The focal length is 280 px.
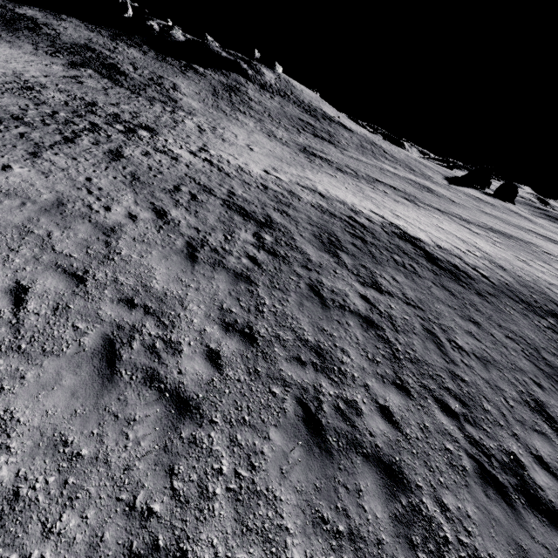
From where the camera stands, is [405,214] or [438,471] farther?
[405,214]

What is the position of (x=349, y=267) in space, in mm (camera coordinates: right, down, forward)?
(2810, -471, 11172)

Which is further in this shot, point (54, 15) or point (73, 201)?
point (54, 15)

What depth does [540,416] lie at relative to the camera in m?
7.89

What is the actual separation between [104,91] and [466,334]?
3416 cm

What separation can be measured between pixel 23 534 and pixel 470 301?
14.5 meters

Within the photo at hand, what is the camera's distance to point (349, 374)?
6855 mm

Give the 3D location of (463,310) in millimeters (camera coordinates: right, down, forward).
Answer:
(7410, 1279, 11211)

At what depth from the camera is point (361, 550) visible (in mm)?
4344

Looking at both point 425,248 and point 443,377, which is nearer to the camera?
point 443,377

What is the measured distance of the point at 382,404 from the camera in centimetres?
650

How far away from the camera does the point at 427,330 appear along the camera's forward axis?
9.35 m

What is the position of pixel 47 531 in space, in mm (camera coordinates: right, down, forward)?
(-2829, 3085, 3410)

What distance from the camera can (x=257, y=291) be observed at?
809 cm

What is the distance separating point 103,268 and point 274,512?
6.30 metres

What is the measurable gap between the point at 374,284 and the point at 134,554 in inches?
378

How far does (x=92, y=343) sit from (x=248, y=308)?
11.5ft

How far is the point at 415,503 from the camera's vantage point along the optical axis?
5105 mm

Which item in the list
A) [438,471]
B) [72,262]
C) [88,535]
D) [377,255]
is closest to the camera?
[88,535]

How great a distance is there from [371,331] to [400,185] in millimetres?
34664

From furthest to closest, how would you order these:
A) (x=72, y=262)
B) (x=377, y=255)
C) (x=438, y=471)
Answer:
(x=377, y=255), (x=72, y=262), (x=438, y=471)

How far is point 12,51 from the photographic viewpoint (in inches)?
1078

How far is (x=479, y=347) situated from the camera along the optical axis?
9.51m
